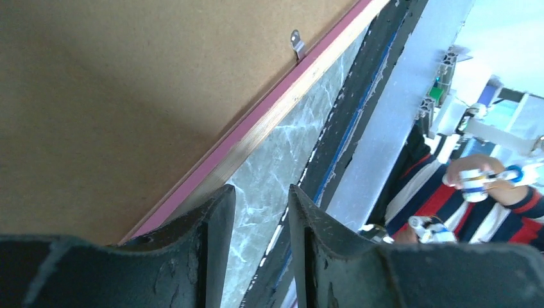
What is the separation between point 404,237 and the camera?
1.022 meters

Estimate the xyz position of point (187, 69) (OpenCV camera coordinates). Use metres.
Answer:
(-0.034, -0.035, 0.113)

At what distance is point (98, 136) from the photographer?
0.317 ft

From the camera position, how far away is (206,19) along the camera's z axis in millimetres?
110

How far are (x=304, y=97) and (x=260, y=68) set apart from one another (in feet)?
0.233

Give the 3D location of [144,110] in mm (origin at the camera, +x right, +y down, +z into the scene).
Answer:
(-49, -17, 106)

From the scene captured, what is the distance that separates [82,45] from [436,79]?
2.624 feet

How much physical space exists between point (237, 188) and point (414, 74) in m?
0.424

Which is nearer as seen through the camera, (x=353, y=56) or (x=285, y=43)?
(x=285, y=43)

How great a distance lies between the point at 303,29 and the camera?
0.157m

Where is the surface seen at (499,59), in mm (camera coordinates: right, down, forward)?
(1336, -565, 1603)

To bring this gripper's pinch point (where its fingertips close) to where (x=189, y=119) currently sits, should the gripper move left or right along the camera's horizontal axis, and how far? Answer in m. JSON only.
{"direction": "left", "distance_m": 0.030}

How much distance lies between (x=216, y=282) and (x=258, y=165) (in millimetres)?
100

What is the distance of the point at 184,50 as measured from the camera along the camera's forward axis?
0.108 meters

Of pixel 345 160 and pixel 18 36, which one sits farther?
pixel 345 160

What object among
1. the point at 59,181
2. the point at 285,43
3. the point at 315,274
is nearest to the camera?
the point at 315,274

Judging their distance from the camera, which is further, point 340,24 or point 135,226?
point 340,24

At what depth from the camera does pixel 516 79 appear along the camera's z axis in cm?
181.7

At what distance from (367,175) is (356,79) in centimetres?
27.8

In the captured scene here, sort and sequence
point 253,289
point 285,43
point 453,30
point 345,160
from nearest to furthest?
point 285,43 → point 253,289 → point 345,160 → point 453,30

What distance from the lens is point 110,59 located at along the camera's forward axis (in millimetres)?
90

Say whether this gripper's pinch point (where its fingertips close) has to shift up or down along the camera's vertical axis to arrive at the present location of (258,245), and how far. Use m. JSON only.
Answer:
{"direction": "down", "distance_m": 0.066}

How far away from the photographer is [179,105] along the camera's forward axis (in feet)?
0.382

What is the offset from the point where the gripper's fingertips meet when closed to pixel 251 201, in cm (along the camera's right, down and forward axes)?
(-0.9, 1.8, 6.3)

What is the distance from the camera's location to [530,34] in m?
1.264

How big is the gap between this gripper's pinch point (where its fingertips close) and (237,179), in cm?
3.8

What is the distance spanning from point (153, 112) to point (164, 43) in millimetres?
26
